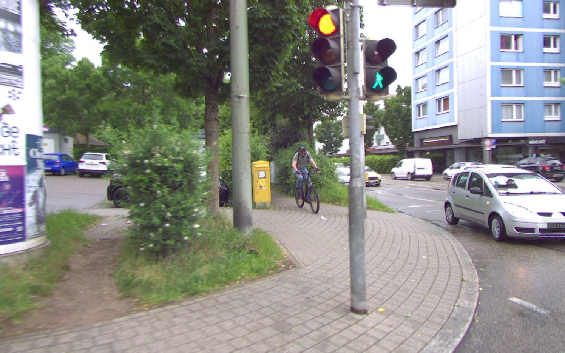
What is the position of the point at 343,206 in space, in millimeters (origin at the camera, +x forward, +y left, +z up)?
(12441, -1992, -954)

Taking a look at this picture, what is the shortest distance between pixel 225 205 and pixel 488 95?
1053 inches

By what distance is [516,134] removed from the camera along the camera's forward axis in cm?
3193

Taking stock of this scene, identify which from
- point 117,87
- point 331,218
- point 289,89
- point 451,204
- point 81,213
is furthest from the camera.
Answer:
point 117,87

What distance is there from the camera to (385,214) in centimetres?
1155

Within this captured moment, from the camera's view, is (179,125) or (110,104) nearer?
(179,125)

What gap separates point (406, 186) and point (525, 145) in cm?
1490

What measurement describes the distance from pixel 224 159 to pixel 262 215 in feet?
13.9

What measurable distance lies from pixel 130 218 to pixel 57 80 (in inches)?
1124

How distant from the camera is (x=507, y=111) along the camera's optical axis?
31.1 metres

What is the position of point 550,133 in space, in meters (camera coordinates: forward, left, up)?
(31.46, -22.18, 3.43)

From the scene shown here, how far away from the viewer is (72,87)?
27.2 m

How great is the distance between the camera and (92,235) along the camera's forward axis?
21.5ft

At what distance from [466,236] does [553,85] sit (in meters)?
30.5

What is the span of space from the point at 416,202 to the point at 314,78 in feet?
43.2

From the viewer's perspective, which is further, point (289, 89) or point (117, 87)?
point (117, 87)

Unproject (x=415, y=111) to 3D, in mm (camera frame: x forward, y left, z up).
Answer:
(41074, -14503, 6877)

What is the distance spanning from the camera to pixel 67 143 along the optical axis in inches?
1238

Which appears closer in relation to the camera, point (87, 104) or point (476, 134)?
point (87, 104)

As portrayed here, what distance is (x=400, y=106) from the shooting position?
43010 mm

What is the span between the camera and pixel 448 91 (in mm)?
35193

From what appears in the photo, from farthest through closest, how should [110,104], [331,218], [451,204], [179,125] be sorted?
[110,104] > [451,204] > [331,218] > [179,125]

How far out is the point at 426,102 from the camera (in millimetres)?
39089
